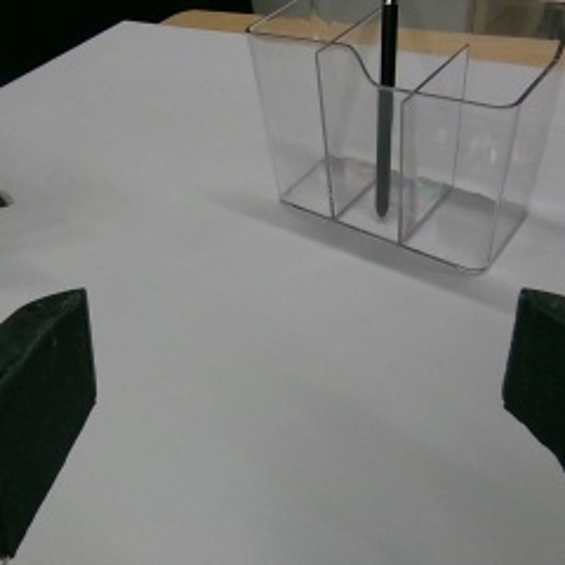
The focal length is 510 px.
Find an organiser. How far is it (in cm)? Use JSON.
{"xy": [464, 217], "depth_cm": 22.2}
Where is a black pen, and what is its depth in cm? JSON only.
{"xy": [387, 41], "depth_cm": 23.7}
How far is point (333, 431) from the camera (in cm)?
19.8
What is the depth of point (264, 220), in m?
0.30
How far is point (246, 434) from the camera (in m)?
0.20
